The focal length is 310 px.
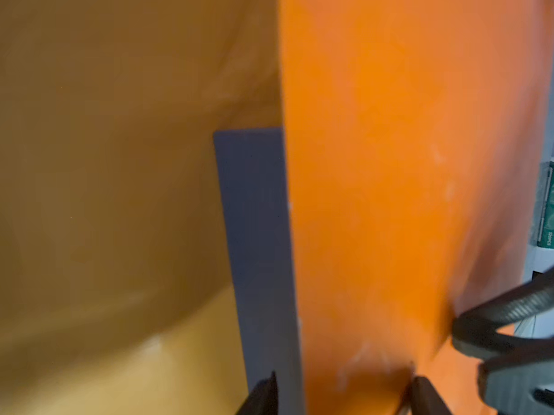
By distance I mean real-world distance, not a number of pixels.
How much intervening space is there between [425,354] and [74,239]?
11.3 centimetres

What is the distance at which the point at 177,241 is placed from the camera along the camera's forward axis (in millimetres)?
119

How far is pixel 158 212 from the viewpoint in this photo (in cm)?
11.4

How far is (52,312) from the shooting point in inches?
4.03

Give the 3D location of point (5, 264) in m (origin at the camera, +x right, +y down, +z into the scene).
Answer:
(-0.069, 0.014, 0.096)

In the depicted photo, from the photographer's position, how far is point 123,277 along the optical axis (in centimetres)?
11.1

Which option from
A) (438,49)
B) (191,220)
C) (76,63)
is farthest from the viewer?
(191,220)

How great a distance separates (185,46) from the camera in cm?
11.0

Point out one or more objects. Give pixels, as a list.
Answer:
- gift box (259,247)

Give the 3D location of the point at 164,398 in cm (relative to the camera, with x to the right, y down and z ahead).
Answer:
(-4.1, 6.8, 12.4)

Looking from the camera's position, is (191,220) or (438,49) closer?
(438,49)

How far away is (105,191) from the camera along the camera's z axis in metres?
0.105

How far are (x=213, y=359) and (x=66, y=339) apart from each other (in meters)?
0.050

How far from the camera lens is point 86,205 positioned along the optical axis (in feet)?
0.338

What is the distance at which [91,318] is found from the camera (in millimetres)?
108

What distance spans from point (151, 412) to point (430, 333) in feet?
0.346

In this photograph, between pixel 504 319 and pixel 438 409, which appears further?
pixel 504 319

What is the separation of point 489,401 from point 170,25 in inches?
5.91
